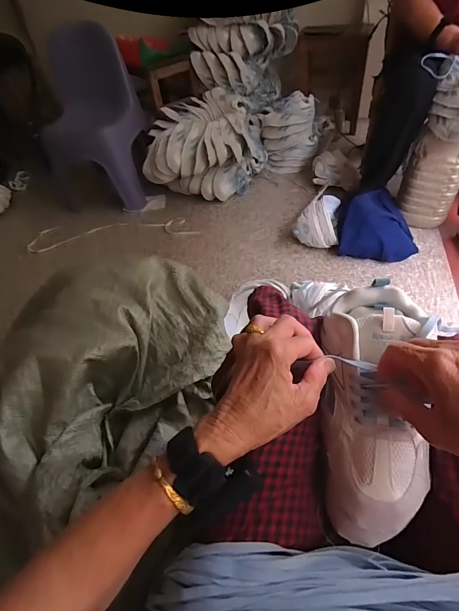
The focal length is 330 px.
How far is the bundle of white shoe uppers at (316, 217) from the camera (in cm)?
118.5
